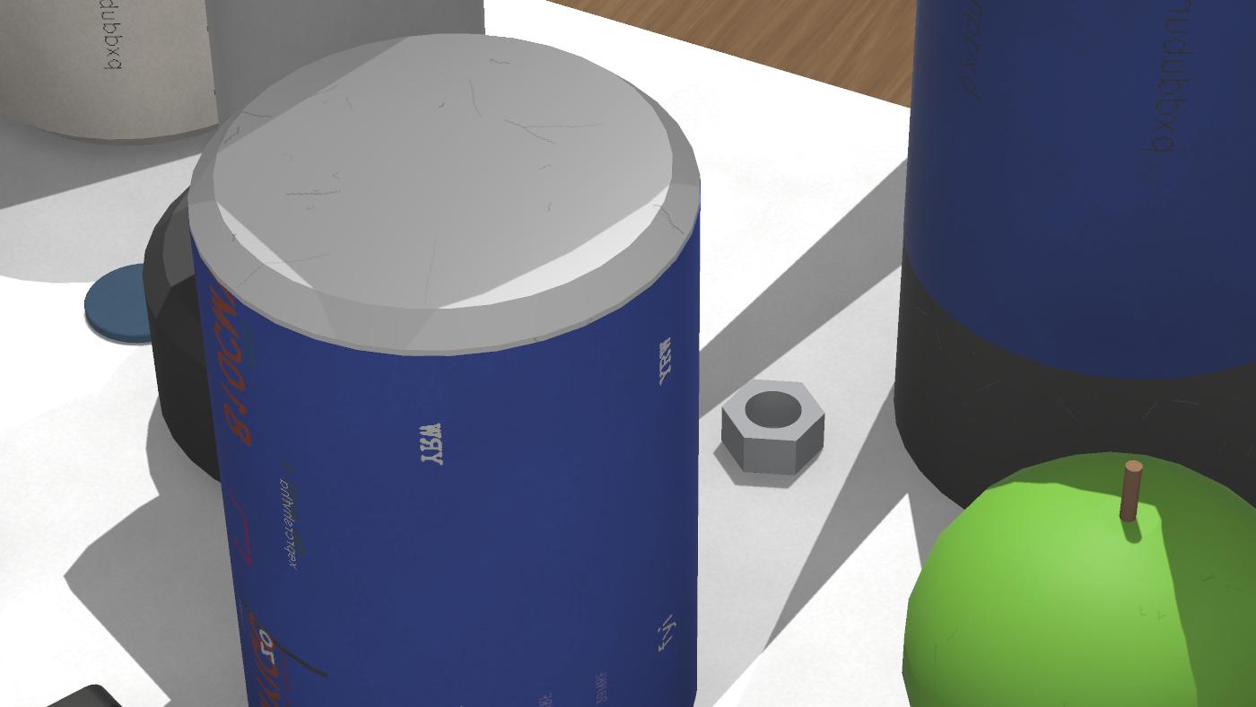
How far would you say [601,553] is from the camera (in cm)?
46.5

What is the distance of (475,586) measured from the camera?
1.507 feet

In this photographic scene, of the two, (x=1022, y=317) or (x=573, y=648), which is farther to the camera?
(x=1022, y=317)

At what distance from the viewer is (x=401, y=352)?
43.1 centimetres

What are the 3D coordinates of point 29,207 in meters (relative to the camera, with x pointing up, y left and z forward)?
(0.029, 0.119, 0.630)

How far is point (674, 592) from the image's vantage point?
0.49 meters

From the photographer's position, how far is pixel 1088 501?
476 mm

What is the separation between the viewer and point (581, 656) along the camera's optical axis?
1.561ft

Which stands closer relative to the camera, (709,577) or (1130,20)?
(1130,20)

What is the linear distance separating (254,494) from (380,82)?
0.06 meters

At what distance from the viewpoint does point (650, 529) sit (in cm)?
47.2

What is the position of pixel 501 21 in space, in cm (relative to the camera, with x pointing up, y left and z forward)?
(7.1, 2.7, 67.9)

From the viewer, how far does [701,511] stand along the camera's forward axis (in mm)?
561

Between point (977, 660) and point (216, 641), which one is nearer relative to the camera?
point (977, 660)

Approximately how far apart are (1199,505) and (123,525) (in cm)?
19.4

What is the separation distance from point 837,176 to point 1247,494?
0.402 ft
